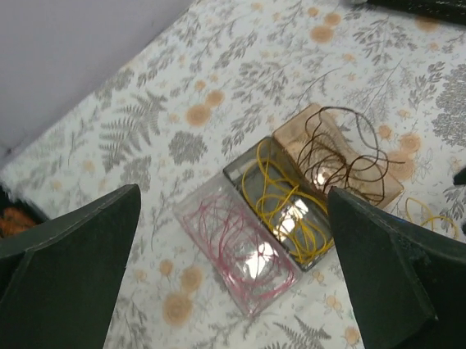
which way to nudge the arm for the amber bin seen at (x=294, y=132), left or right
right
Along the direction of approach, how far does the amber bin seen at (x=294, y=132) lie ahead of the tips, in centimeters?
26.3 cm
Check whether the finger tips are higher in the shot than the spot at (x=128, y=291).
yes
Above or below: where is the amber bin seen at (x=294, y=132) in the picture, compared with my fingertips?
above
